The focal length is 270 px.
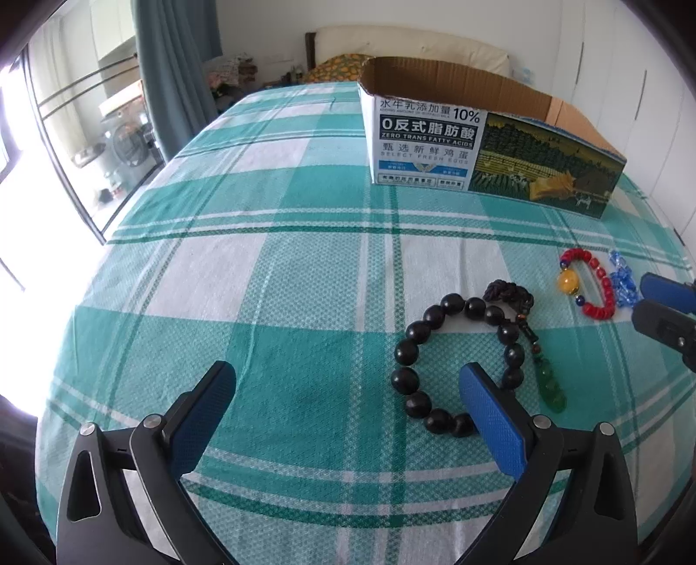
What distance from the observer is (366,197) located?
8.22 inches

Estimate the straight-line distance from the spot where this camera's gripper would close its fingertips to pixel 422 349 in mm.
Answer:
40

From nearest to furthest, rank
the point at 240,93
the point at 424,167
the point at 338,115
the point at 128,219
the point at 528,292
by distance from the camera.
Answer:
the point at 528,292, the point at 424,167, the point at 128,219, the point at 338,115, the point at 240,93

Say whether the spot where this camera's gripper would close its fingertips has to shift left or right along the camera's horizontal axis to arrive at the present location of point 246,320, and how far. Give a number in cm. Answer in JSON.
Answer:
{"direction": "left", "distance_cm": 5.6}

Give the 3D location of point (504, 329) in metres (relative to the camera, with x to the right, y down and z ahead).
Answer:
(0.085, 0.022, 0.125)

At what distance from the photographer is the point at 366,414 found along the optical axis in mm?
114

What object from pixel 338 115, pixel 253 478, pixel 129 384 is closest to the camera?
pixel 253 478

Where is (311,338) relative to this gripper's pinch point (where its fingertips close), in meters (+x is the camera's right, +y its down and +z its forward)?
(-0.018, -0.008, 0.007)

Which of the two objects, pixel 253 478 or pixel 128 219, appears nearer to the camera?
pixel 253 478

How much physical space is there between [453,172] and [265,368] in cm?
20.4

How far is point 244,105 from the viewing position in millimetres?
449

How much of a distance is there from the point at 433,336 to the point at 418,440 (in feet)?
0.181

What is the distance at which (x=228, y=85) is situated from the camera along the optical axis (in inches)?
58.81

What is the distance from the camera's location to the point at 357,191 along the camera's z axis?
214mm

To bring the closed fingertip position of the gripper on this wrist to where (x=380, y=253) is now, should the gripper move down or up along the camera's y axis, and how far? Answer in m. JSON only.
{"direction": "up", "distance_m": 0.057}

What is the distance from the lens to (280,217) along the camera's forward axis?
197 mm

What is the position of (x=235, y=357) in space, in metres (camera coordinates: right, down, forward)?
(-0.059, 0.037, 0.131)

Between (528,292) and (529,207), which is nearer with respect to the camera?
(528,292)

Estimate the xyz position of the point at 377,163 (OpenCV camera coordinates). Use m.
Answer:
(0.026, -0.102, 0.203)

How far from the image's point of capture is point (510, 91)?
9.97 inches

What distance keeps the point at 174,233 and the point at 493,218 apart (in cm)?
27.2

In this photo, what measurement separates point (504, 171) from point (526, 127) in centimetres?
4.8

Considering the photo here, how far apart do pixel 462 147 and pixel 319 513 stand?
252 millimetres

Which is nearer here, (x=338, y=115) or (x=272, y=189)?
(x=272, y=189)

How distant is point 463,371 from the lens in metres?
0.104

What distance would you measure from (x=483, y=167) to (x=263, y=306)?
0.202m

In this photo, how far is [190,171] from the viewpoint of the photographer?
0.878ft
